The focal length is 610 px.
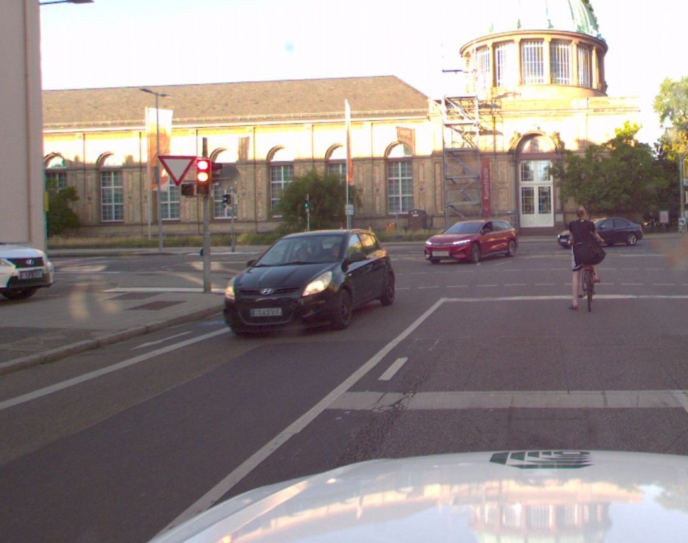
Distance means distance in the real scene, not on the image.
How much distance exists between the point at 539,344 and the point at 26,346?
272 inches

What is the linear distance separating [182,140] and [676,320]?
52.0 metres

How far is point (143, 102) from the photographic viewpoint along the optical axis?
6133cm

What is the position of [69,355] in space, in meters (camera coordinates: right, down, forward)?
(-3.40, 1.05, 9.79)

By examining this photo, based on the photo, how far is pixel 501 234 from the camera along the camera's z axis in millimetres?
23037

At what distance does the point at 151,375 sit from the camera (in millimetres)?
7497

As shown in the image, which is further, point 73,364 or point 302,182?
point 302,182

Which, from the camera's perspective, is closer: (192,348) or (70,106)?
(192,348)

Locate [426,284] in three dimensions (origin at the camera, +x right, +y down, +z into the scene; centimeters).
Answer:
(209, 33, 1511)

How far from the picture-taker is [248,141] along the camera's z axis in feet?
176

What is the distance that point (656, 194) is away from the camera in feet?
129

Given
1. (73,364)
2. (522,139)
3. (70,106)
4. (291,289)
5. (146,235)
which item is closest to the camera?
(73,364)

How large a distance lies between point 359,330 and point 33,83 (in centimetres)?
1688

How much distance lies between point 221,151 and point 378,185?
13569 millimetres

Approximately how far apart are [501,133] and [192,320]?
3792cm

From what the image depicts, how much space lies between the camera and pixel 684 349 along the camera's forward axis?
6323 millimetres

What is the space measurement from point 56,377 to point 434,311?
5077mm

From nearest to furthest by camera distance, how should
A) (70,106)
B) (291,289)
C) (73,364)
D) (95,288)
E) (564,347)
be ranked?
(564,347) → (73,364) → (291,289) → (95,288) → (70,106)

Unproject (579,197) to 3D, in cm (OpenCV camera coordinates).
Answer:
(1625, -496, 3975)

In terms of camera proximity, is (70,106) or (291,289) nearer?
(291,289)

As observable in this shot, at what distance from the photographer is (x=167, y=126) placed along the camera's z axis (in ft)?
166

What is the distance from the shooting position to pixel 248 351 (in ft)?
27.4

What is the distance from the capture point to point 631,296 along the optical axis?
10668 millimetres
